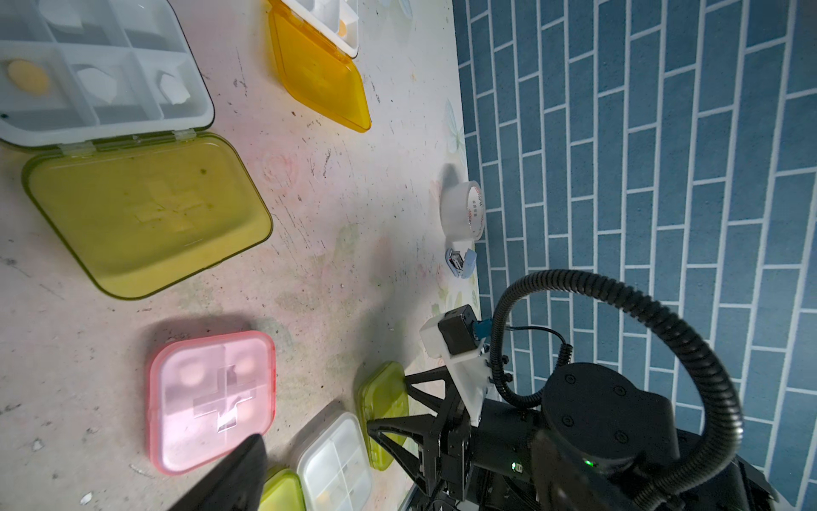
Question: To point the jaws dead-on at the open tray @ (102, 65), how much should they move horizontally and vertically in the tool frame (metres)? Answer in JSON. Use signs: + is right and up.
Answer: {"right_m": -0.140, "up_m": 0.109}

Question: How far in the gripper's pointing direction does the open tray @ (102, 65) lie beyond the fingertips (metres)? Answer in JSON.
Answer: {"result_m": 0.101}

